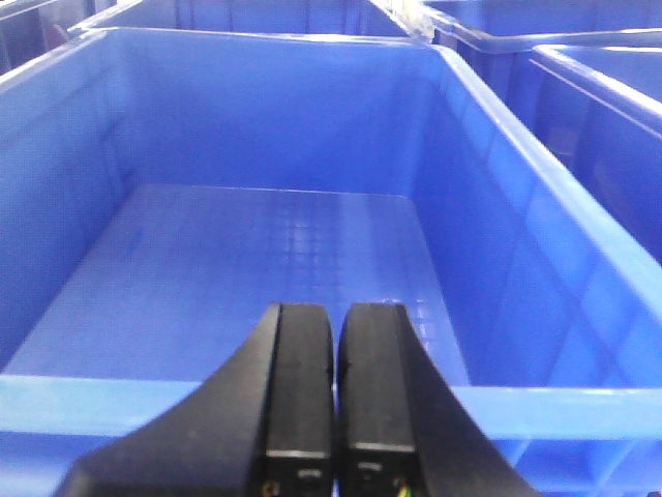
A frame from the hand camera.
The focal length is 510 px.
less depth (the surface at (301, 241) vs the surface at (186, 312)) ... the surface at (186, 312)
camera depth of the surface at (362, 246) ... 46.1 centimeters
the surface at (427, 48) distance from viewpoint ... 48.0 centimeters
the surface at (186, 312) distance from the surface at (551, 75) ... 41.1 centimeters
the surface at (119, 168) distance from viewpoint ... 47.5 centimeters
more remote of the surface at (169, 434) and the surface at (551, 75) ... the surface at (551, 75)
